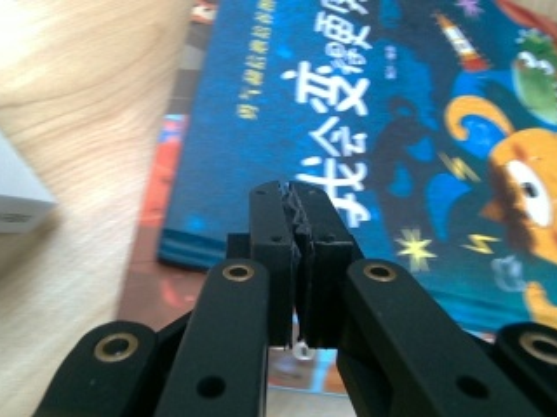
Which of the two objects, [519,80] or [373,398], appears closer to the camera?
[373,398]

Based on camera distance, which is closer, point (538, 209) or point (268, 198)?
point (268, 198)

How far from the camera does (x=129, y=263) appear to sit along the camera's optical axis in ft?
0.411

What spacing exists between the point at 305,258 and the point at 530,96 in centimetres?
21.5

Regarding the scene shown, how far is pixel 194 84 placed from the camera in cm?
16.0

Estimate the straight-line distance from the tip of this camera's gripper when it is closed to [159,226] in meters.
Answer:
0.049

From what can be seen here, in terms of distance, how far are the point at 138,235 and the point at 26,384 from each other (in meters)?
0.062

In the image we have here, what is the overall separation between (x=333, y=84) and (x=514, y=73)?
0.126 metres

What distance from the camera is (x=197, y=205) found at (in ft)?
0.425

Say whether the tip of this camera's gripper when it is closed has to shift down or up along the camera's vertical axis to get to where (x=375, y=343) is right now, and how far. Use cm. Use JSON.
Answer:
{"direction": "down", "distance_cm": 2.0}

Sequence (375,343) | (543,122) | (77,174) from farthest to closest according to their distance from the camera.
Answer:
(543,122) > (77,174) > (375,343)

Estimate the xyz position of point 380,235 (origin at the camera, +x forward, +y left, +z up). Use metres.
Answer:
(0.156, -0.040, -0.011)

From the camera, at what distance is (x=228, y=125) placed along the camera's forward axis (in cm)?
14.5

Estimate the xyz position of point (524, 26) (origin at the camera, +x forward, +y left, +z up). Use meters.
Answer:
(0.256, -0.158, 0.117)

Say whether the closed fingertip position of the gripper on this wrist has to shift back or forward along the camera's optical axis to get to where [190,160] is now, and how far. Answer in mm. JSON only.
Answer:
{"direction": "forward", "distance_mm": 26}

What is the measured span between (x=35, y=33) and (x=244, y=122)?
11.2 cm

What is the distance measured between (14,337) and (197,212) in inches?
3.03

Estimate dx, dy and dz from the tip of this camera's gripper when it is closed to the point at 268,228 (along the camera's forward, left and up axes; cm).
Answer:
(-2.8, 0.3, -0.2)

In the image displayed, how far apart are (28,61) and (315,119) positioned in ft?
0.431

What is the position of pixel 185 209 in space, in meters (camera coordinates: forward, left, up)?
(0.131, 0.033, 0.000)

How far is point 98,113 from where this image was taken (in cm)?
16.3

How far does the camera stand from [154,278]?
126mm

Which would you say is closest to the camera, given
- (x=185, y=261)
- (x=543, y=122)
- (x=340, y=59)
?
(x=185, y=261)

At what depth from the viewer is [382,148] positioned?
0.174 meters

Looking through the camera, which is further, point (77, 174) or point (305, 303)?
point (77, 174)

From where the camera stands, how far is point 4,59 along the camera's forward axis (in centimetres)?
15.6

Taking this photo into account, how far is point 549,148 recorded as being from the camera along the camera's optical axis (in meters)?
0.216
